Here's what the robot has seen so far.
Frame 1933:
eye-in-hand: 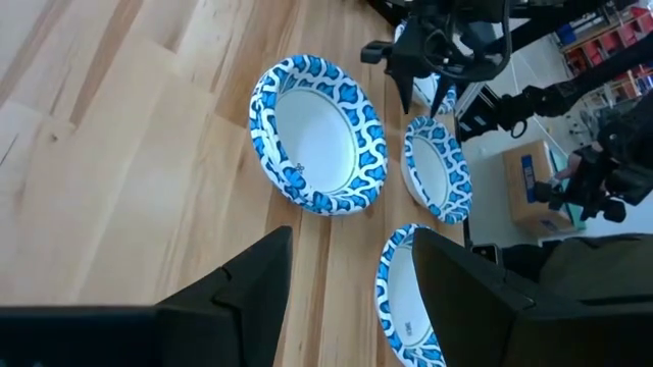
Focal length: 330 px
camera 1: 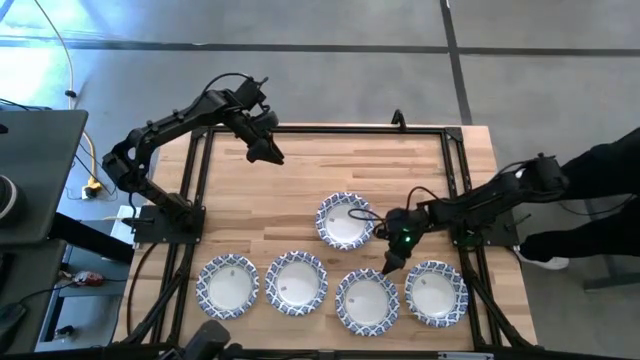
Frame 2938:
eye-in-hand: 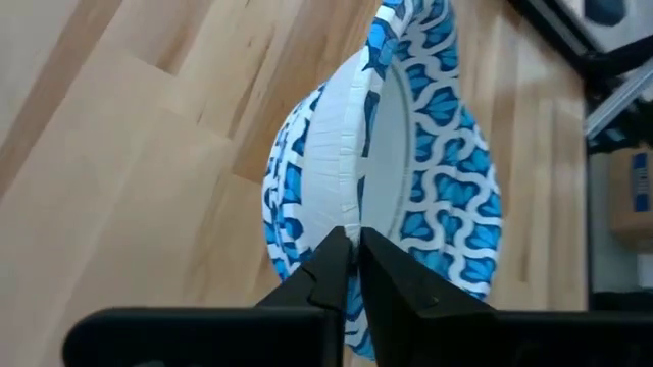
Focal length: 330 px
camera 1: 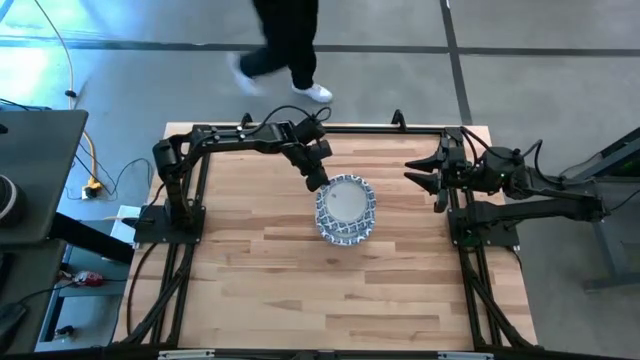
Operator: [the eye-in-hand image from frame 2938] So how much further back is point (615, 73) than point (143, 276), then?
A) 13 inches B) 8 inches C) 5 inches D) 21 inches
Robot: A) 13 inches
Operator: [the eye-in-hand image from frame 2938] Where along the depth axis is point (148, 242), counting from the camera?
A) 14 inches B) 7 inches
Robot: B) 7 inches
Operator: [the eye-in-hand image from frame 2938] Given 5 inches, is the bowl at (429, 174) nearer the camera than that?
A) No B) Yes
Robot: A) No
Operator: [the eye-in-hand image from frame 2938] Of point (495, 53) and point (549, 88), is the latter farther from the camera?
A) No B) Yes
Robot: B) Yes
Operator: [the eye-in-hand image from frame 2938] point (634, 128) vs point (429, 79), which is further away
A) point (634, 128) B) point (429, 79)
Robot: A) point (634, 128)
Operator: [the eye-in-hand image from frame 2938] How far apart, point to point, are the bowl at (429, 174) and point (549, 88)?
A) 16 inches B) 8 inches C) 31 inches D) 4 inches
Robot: A) 16 inches
